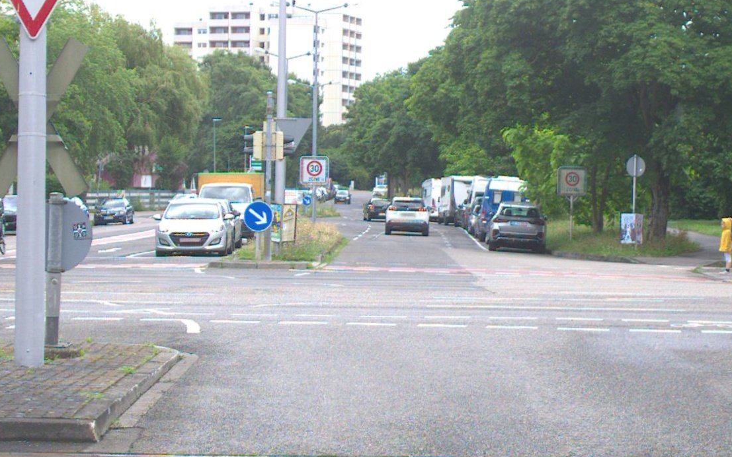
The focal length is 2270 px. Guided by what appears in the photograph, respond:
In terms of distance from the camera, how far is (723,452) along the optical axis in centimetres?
1376

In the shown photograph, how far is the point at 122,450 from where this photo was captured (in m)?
13.4

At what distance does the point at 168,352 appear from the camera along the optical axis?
18.8 meters

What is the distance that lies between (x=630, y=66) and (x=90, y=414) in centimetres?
5209

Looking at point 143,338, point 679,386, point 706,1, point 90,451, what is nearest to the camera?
point 90,451

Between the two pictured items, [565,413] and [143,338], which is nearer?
[565,413]

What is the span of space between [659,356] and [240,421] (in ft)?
17.8

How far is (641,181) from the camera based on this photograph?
77647mm

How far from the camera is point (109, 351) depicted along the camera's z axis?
61.9 ft

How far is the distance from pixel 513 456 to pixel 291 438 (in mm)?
1399

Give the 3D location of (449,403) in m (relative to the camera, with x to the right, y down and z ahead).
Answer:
(0.58, 1.21, 15.77)

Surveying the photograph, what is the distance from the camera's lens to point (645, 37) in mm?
64705

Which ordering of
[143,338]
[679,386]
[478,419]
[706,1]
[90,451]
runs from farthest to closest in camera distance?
[706,1]
[143,338]
[679,386]
[478,419]
[90,451]

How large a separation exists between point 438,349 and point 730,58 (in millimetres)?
45831

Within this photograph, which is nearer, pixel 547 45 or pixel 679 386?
pixel 679 386

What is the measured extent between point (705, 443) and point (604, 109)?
177 ft

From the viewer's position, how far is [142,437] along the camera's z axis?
14006mm

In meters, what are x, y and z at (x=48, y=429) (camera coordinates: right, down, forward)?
(-1.92, 1.21, 13.67)

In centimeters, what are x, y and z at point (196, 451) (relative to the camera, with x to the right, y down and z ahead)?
(-100, 132, 1344)

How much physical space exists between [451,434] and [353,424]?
0.74 metres

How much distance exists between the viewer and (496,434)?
14.2 m

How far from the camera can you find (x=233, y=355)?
62.3 ft
